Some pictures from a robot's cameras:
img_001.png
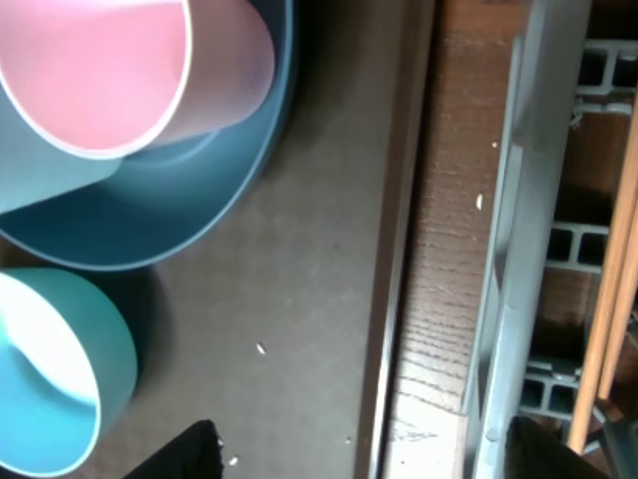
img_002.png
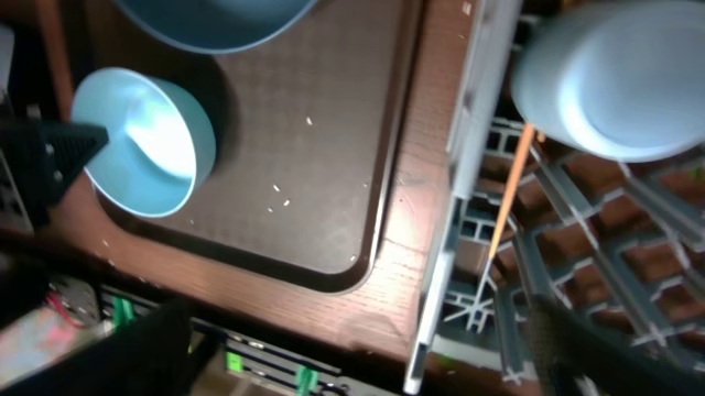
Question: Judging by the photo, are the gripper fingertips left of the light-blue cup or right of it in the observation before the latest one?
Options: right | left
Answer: right

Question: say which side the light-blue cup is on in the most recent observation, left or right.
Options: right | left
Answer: left

